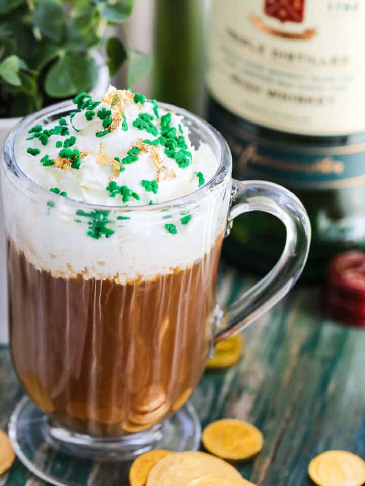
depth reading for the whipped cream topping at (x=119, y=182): 44 cm.
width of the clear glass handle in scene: 3 cm.
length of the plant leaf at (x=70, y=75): 2 cm.
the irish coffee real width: 7 cm.
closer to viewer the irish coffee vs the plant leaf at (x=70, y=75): The irish coffee.
